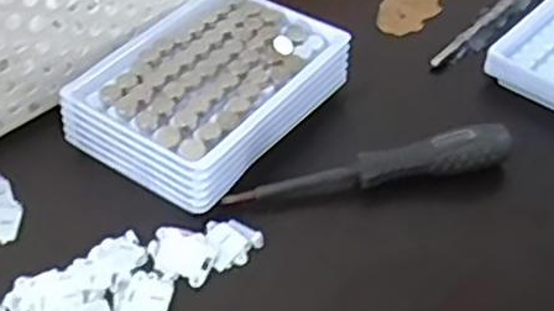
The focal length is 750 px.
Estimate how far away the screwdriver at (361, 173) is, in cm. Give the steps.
Edges: (223, 197), (512, 140)
Actual size across the view ~ 14.5 cm
Size in the image = sqrt((512 - 223)**2 + (197 - 140)**2) = 295 px
Depth = focal length * actual size / size in the image = 750 * 14.5 / 295 = 36.9 cm
